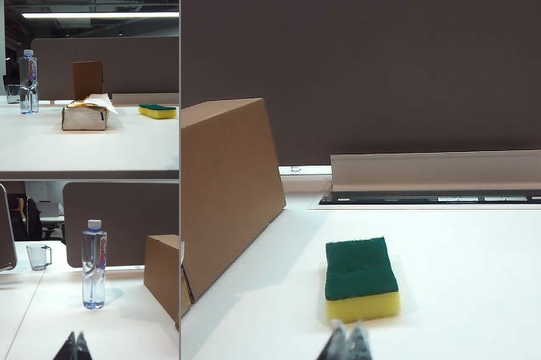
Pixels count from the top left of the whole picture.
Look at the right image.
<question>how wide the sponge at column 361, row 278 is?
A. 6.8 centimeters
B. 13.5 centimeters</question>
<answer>A. 6.8 centimeters</answer>
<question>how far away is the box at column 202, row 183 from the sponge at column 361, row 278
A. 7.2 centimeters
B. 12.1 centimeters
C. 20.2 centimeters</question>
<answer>C. 20.2 centimeters</answer>
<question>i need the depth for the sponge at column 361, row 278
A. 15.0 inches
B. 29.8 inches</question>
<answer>A. 15.0 inches</answer>
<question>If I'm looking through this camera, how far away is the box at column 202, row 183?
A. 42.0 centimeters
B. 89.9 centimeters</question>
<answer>A. 42.0 centimeters</answer>
